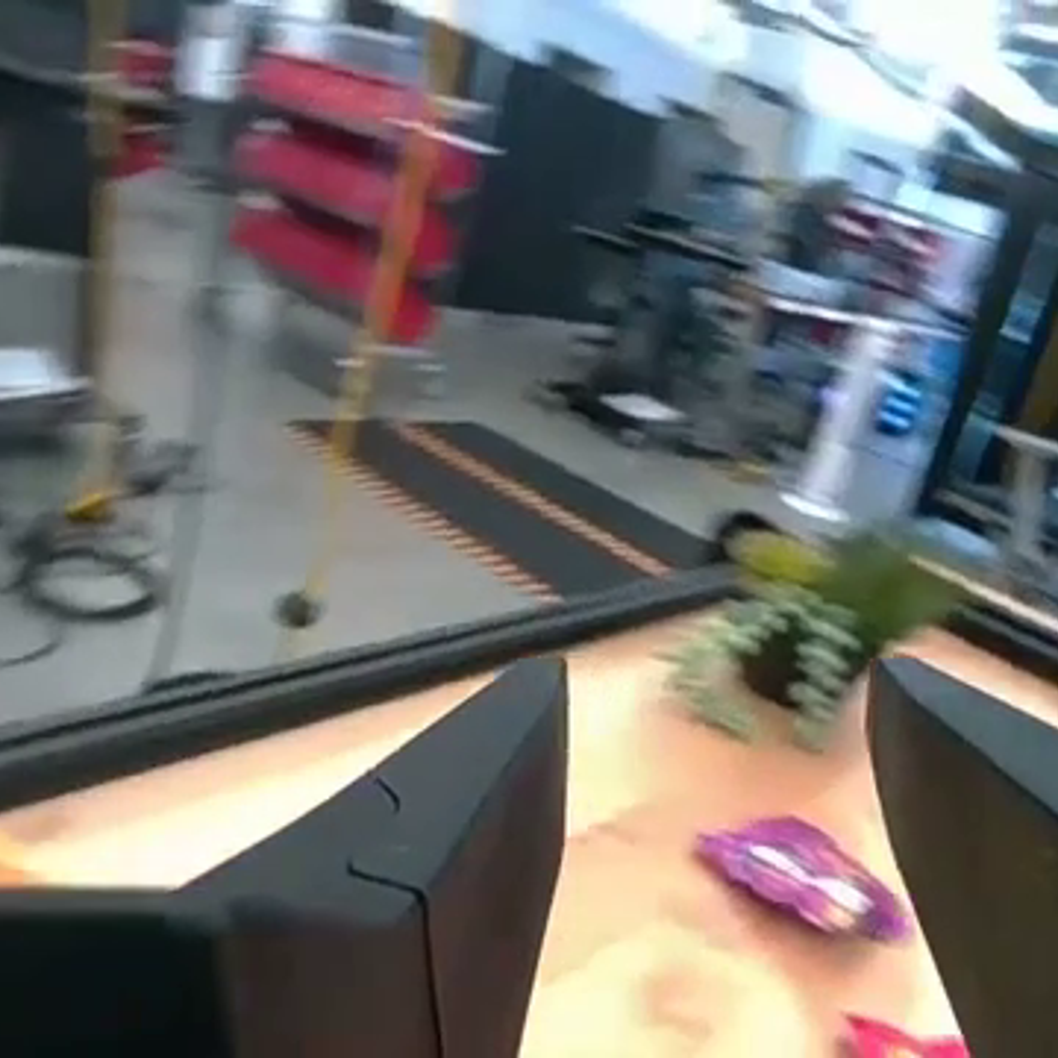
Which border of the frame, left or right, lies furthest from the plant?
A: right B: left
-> B
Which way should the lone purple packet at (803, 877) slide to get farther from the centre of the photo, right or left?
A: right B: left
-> A
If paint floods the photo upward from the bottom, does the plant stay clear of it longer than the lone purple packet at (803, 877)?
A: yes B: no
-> A
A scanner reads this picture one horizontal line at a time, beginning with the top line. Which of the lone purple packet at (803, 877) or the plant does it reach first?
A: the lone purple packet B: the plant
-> B
